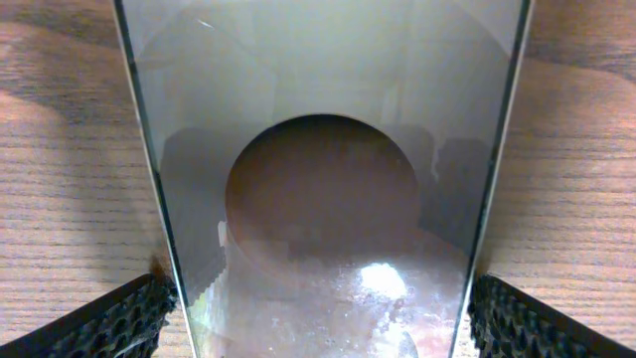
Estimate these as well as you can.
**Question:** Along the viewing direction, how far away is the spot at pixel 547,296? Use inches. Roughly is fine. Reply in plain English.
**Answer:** Along the camera's viewing axis, the spot at pixel 547,296 is 4 inches out.

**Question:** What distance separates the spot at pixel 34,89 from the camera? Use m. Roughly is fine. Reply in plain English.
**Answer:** The distance from the camera to the spot at pixel 34,89 is 0.07 metres.

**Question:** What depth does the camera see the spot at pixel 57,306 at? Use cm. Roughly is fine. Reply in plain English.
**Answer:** Relative to the camera, the spot at pixel 57,306 sits at a depth of 10 centimetres.

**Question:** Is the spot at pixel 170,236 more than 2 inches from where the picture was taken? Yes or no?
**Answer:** Yes

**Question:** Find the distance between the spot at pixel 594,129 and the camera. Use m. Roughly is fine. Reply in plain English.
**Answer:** The z-distance from the camera to the spot at pixel 594,129 is 0.08 metres.

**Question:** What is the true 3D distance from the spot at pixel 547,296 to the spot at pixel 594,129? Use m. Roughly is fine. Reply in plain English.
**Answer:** The actual distance between the spot at pixel 547,296 and the spot at pixel 594,129 is close to 0.05 metres.

